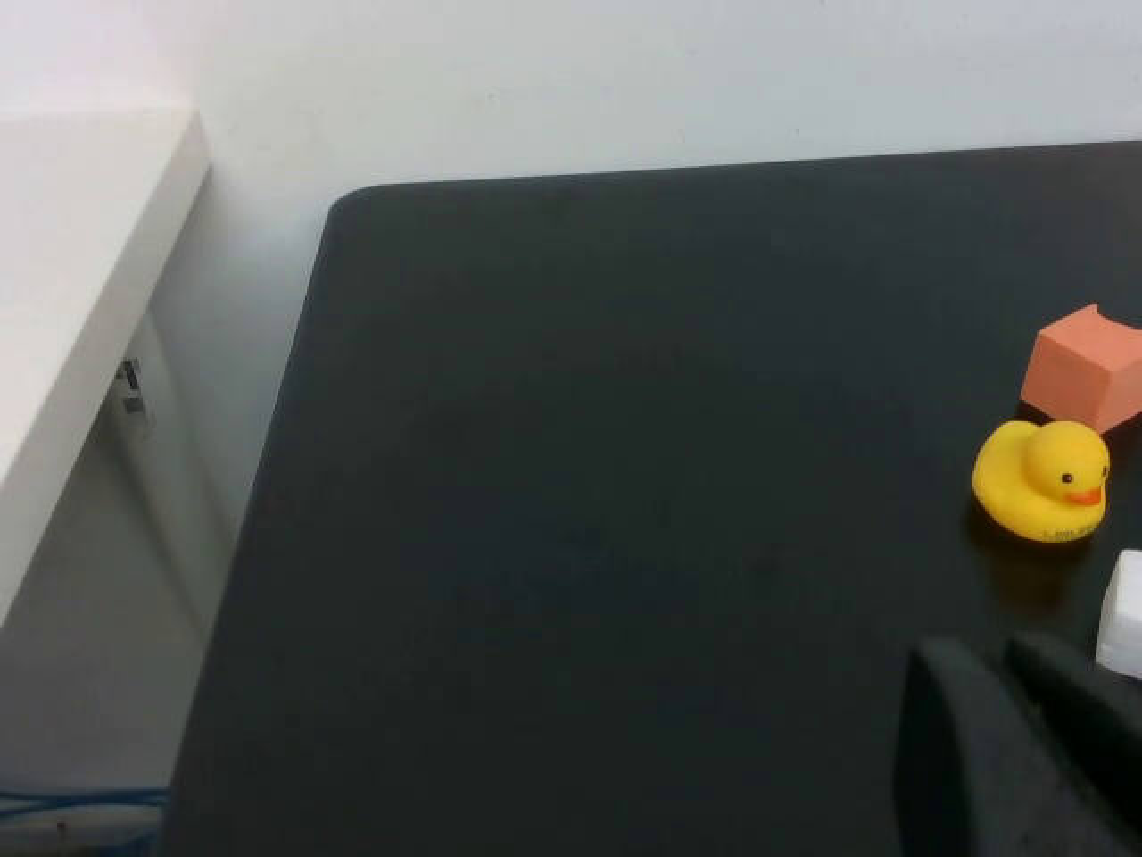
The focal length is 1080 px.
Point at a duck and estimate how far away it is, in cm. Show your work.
Location: (1044, 484)
Endpoints: (1038, 541), (1042, 425)
Apparent span = sqrt((1042 - 1038)**2 + (541 - 425)**2) = 116 px
Actual span ~ 4.6 cm
Distance = focal length * actual span / apparent span = 1080 * 4.6 / 116 = 42.8 cm
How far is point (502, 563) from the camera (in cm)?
42.0
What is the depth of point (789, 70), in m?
0.640
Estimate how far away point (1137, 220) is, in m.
0.606
